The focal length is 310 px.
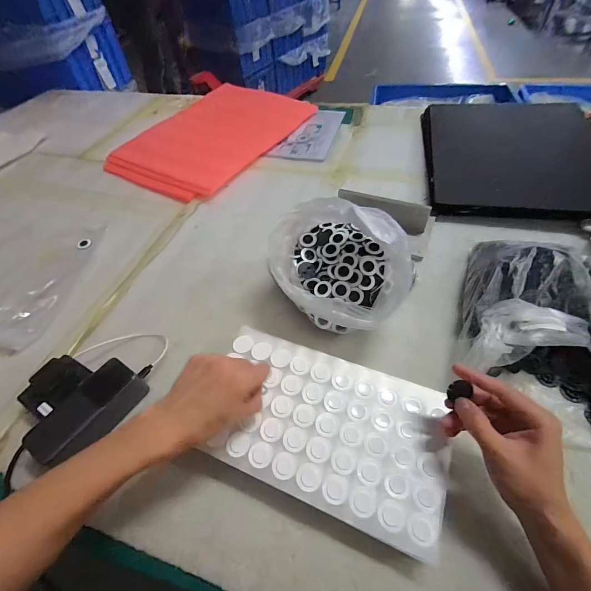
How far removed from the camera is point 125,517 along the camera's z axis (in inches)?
13.91

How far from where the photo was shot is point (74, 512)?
0.26 metres

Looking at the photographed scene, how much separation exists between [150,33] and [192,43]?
26.1 centimetres

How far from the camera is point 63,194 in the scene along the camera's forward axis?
75.8 centimetres

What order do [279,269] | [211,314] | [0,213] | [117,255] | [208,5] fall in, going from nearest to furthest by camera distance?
[279,269] < [211,314] < [117,255] < [0,213] < [208,5]

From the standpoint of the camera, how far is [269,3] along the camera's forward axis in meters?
2.15

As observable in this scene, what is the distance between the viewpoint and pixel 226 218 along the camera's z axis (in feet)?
2.14

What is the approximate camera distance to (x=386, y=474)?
0.33 metres

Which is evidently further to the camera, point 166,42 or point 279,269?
point 166,42

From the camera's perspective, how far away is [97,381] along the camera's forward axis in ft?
1.35

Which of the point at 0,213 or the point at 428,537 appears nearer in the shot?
the point at 428,537

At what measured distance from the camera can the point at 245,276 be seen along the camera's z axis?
562 millimetres

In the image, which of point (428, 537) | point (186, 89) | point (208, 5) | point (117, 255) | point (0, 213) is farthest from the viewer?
point (186, 89)

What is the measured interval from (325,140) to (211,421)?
79.8cm

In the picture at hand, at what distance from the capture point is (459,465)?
36.7 cm

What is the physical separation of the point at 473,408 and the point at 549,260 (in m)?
0.26

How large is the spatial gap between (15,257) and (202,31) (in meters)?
2.21

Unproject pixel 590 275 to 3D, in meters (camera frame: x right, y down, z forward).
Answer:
(0.380, -0.025, 0.404)

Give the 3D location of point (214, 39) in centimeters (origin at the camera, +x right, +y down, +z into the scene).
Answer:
(-54.8, -172.7, 211.5)

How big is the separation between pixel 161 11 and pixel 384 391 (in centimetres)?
266.7

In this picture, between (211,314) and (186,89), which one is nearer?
(211,314)

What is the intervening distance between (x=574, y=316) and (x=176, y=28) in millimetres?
2684

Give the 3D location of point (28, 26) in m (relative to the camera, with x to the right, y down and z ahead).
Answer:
(-0.950, -0.954, 1.115)
